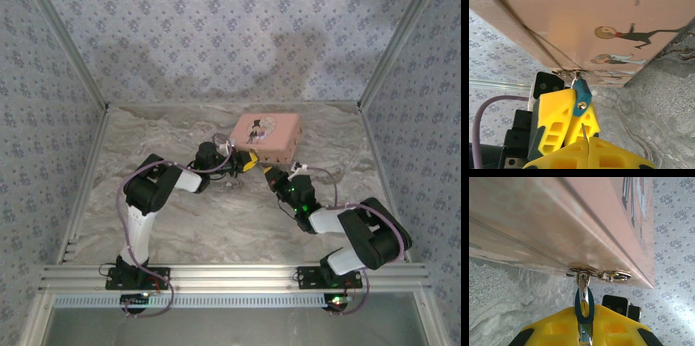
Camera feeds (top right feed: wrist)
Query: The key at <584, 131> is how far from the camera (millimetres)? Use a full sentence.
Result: From where the picture was taken, the key at <584, 131> is about 146 mm away.
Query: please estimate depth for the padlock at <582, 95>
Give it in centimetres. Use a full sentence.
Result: The camera is separated from the padlock at <582, 95> by 13.2 cm.
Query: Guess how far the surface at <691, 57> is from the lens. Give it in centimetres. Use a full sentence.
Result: In this image, the depth of the surface at <691, 57> is roughly 15.6 cm.
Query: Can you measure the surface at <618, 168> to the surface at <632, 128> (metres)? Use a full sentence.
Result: In the real scene, the surface at <618, 168> and the surface at <632, 128> are separated by 0.182 m, point to point.
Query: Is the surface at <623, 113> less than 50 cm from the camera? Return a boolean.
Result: True
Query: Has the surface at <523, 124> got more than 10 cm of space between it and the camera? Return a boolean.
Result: True
